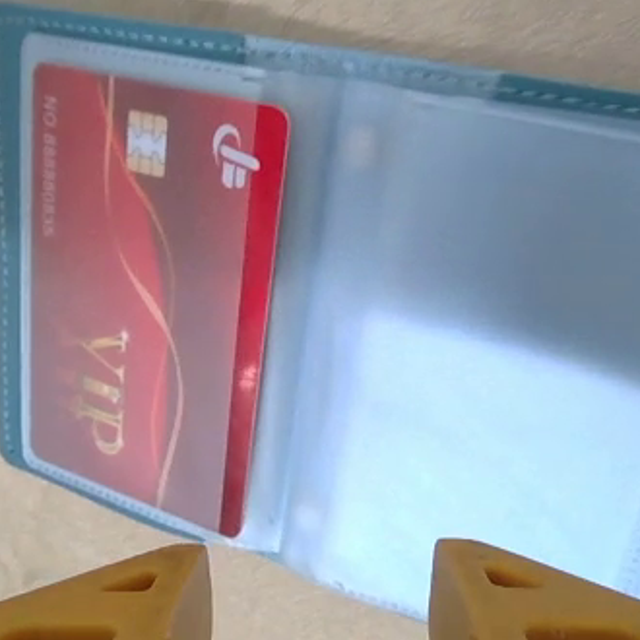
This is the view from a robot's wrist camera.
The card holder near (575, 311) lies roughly 6.0 cm from the fingertips.
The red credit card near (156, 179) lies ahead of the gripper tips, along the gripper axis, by 6.5 cm.
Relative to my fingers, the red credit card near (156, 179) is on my left.
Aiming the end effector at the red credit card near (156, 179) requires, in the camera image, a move up.
